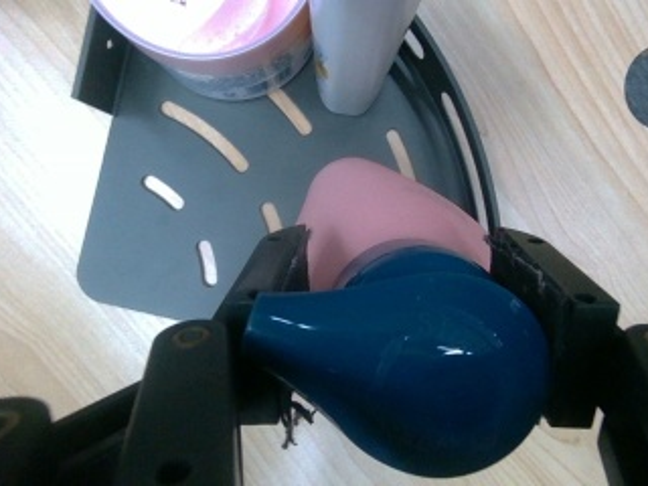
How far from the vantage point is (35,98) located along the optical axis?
0.243m

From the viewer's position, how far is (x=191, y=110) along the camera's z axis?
0.244m

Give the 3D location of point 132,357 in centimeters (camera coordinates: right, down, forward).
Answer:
(-10.7, 6.4, 25.4)

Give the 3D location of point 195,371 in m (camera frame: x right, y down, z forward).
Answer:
(-0.018, 0.018, 0.064)

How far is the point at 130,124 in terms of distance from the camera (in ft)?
0.799

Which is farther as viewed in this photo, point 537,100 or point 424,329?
point 537,100

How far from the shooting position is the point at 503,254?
103 mm

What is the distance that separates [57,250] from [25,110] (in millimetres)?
76

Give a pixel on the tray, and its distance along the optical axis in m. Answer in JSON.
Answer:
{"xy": [130, 221], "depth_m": 0.248}

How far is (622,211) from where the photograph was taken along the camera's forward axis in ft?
0.815

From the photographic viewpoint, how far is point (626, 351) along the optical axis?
6.6cm

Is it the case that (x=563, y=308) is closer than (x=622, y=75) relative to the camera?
Yes

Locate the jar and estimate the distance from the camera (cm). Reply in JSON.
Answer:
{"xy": [209, 31], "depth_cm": 17.2}

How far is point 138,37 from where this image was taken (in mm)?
172

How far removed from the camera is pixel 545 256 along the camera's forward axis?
9.0 cm

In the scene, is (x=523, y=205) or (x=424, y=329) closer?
(x=424, y=329)

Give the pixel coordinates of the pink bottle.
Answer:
[373, 213]

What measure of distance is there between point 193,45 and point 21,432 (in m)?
0.153

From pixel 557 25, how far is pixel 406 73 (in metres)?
0.093
